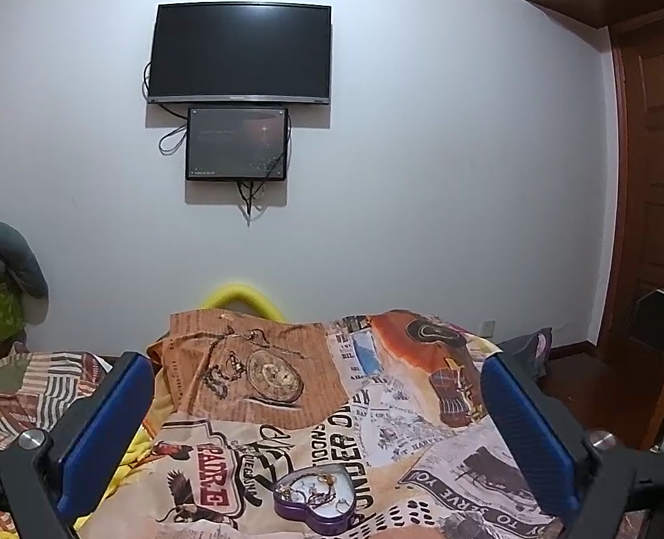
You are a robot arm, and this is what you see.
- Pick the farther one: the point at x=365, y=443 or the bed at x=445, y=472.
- The point at x=365, y=443
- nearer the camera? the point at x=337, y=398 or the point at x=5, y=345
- The point at x=337, y=398
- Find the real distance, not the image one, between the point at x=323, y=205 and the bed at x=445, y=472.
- 1.29 m
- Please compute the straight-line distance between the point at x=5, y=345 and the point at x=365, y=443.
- 1.63 m
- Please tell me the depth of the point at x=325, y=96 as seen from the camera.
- 1.44 m
